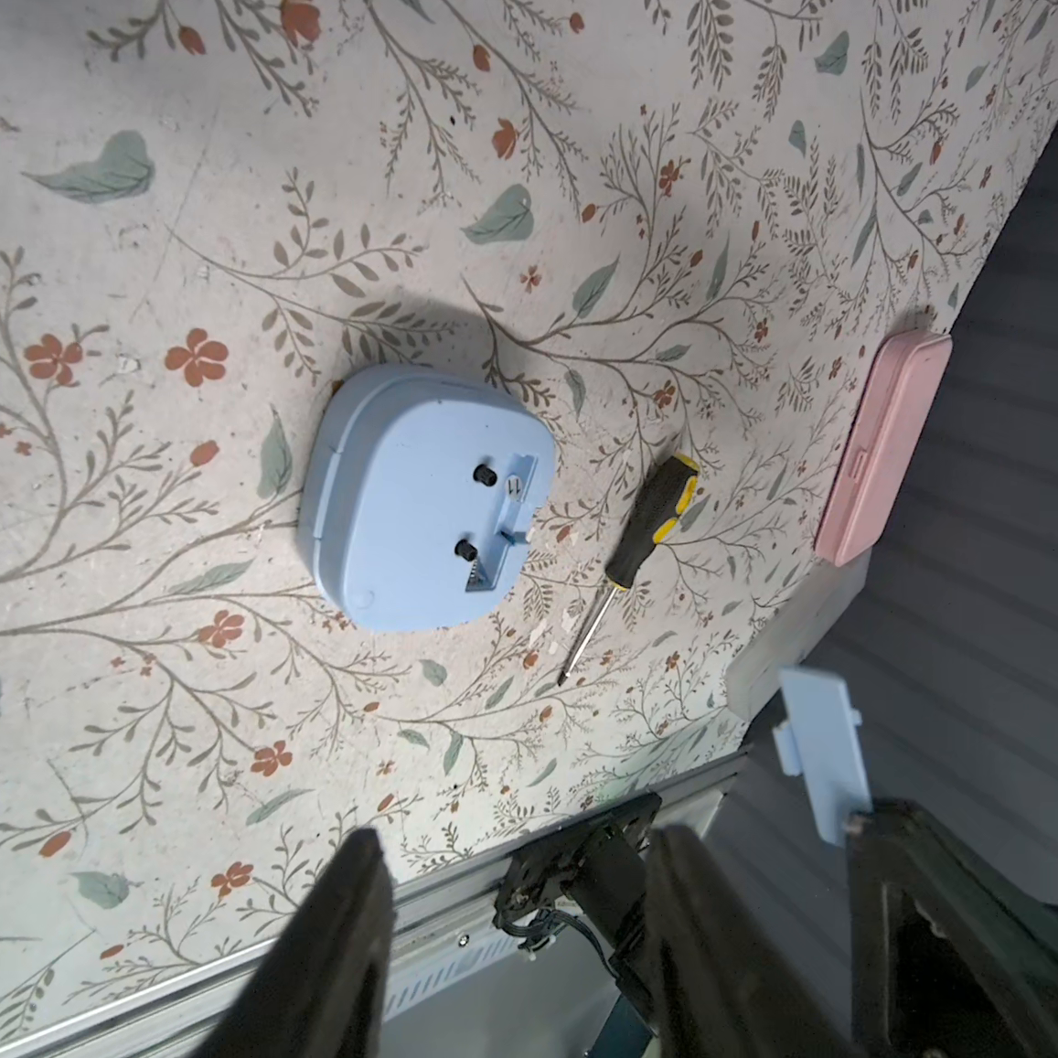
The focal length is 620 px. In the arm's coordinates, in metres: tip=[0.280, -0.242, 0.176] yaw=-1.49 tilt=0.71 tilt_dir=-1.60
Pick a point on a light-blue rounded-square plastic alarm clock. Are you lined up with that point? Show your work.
Light-blue rounded-square plastic alarm clock: at (431, 474)
Where the gripper would land if it went straight down: (191, 474)
Error right in the image ~ 0.065 m
Error up in the image ~ -0.006 m
Image right, in the arm's axes = (cos(yaw), sin(yaw)) = (cos(-1.49), sin(-1.49)) = (0.081, -0.997)
Image up, in the arm's axes = (-sin(yaw), cos(yaw)) = (0.997, 0.081)
Move = error right * image right + error up * image up = 0.065 * (0.081, -0.997) + (-0.006) * (0.997, 0.081) = (-0.001, -0.065) m
New position = tip + move = (0.280, -0.242) + (-0.001, -0.065) = (0.279, -0.307) m
Length of the move = sqrt((-0.001)**2 + (-0.065)**2) = 0.065 m
Lined up (within 0.02 m)? 0.065 >= 0.02, so no
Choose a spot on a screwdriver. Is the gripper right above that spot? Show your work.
Screwdriver: at (668, 489)
Where the gripper would land if it went straight down: (191, 474)
Error right in the image ~ 0.231 m
Error up in the image ~ -0.079 m
Image right, in the arm's axes = (cos(yaw), sin(yaw)) = (cos(-1.49), sin(-1.49)) = (0.081, -0.997)
Image up, in the arm's axes = (-sin(yaw), cos(yaw)) = (0.997, 0.081)
Move = error right * image right + error up * image up = 0.231 * (0.081, -0.997) + (-0.079) * (0.997, 0.081) = (-0.060, -0.237) m
New position = tip + move = (0.280, -0.242) + (-0.060, -0.237) = (0.220, -0.479) m
Length of the move = sqrt((-0.060)**2 + (-0.237)**2) = 0.244 m
Lined up (within 0.02 m)? 0.244 >= 0.02, so no
